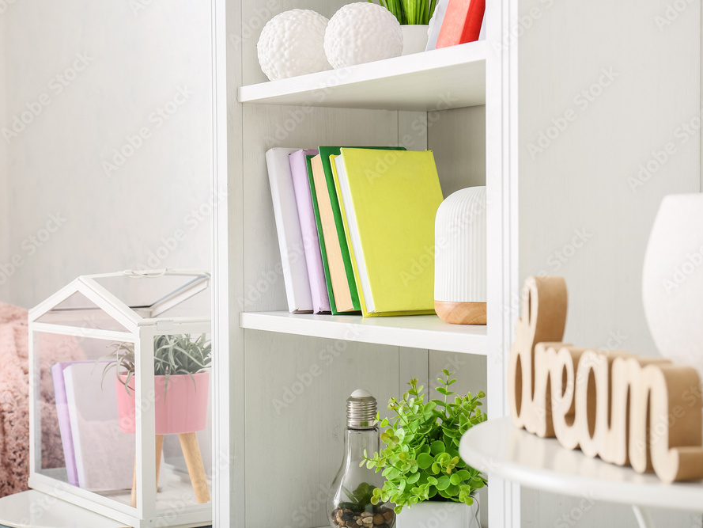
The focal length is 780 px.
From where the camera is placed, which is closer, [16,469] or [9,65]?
[16,469]

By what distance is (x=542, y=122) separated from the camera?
82 centimetres

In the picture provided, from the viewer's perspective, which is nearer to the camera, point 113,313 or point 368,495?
point 368,495

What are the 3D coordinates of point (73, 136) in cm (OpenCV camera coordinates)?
(-89, -41, 252)

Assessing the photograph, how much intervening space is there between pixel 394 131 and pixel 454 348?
23.4 inches

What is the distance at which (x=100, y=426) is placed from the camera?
1.60 m

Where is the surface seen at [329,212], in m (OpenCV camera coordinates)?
(-0.03, -0.08, 1.21)

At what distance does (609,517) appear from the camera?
0.87 meters

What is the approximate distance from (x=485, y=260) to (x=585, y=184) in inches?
7.7

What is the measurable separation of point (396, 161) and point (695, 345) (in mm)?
704

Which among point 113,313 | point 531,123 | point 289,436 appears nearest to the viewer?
point 531,123

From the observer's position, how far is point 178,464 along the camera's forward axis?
1.54m

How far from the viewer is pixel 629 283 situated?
88 centimetres

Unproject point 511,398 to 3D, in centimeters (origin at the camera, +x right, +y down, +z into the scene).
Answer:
(14, 12, 67)

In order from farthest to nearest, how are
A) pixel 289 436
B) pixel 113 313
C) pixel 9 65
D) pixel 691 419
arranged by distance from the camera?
pixel 9 65 > pixel 113 313 > pixel 289 436 > pixel 691 419

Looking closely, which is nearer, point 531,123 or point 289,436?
point 531,123

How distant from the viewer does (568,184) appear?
0.84m

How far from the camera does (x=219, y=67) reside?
1.28 metres

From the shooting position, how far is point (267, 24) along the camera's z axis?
1.23 meters

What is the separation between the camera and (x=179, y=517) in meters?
1.51

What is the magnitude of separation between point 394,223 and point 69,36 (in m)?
1.79

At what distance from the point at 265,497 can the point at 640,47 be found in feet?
2.90

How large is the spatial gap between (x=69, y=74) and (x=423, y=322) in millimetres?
1910
